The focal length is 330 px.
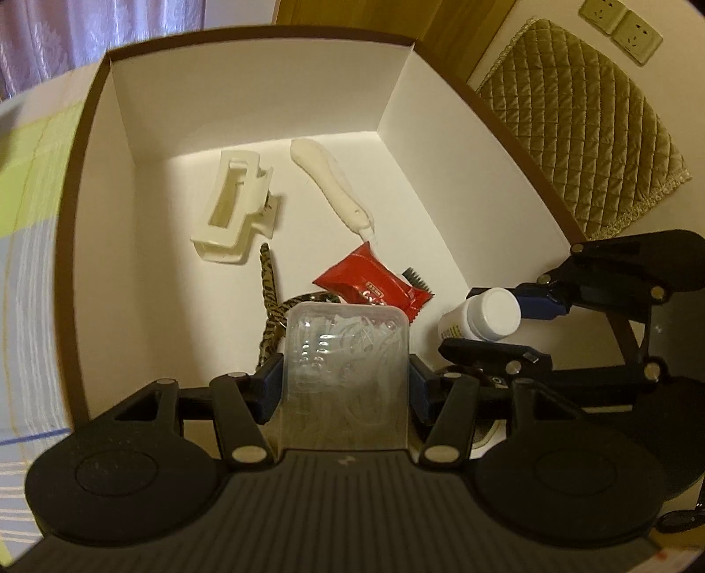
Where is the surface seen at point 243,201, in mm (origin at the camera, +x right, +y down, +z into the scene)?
(-71, -54, 212)

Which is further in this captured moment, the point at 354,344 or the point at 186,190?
the point at 186,190

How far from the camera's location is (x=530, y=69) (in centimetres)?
46.9

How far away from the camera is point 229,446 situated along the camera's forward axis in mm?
63

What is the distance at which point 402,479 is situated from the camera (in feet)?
0.168

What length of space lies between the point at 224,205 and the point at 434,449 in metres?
0.200

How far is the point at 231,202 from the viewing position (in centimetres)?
21.6

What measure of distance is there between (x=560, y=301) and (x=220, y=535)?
161 millimetres

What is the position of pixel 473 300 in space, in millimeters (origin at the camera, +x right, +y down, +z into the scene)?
(62, 9, 152)

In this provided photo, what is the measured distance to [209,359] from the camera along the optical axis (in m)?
0.188

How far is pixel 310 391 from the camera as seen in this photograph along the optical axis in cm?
13.4

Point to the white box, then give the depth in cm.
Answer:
(247, 75), 20.4 cm

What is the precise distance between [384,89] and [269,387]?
0.274 m

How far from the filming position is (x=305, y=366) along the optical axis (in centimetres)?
13.8

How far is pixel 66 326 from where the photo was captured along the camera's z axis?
0.076m

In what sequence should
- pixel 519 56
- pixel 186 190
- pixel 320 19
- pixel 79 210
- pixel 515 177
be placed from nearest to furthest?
1. pixel 79 210
2. pixel 515 177
3. pixel 186 190
4. pixel 320 19
5. pixel 519 56

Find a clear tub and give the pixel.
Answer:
[346, 357]

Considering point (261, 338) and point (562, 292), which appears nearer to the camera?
point (562, 292)

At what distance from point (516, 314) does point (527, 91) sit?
0.588m

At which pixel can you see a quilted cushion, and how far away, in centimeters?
(586, 137), 42.9 centimeters
